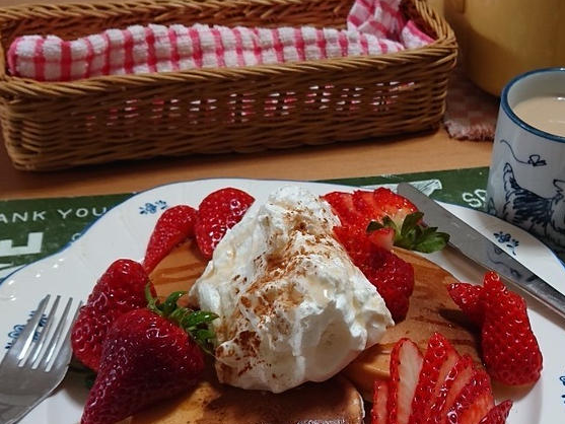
Question: Could you tell me whether the whipped cream would fit into a gap 0.1 m wide?
Answer: yes

Question: How far is the sliced strawberry at (435,415) to the whipped cream at (287,297)?
Answer: Roughly 0.070 m.

Question: Looking at this photo, what's the depth of the whipped cream?
Answer: Maybe 0.416 m.

